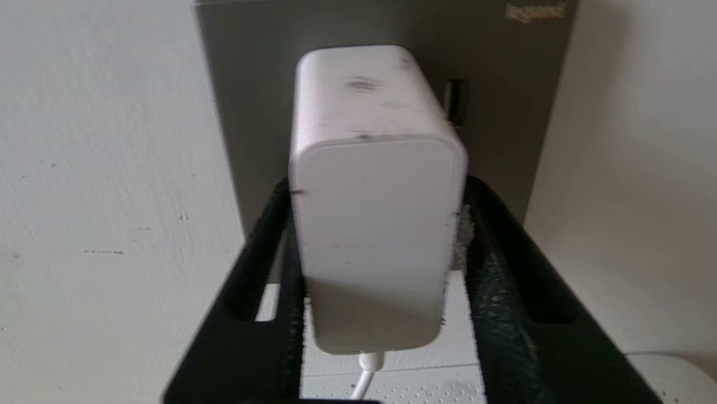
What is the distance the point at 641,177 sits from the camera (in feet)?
0.479

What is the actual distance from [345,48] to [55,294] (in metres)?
0.147

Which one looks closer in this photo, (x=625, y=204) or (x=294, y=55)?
(x=294, y=55)

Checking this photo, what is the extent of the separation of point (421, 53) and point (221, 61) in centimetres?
4.8

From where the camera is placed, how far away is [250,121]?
118 millimetres

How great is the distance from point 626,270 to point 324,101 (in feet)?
0.463

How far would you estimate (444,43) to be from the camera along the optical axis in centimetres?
11.0

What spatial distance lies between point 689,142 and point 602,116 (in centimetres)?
3.1

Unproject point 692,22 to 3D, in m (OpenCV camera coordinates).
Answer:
(0.084, -0.045, 0.116)

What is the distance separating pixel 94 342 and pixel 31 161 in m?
0.092

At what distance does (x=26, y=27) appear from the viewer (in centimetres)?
10.9

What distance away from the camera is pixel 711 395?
192 mm

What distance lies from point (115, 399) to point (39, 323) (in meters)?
0.060

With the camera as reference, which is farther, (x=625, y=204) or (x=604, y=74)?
(x=625, y=204)

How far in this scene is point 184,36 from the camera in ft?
0.371

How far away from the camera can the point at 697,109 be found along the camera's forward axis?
0.132 metres

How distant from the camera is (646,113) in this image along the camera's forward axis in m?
0.132

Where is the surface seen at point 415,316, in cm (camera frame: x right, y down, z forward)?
(1.4, 2.8, 11.1)

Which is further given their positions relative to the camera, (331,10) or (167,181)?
(167,181)

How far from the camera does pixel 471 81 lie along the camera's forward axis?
116 millimetres

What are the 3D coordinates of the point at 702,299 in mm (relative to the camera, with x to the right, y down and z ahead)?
(138, 39, 185)
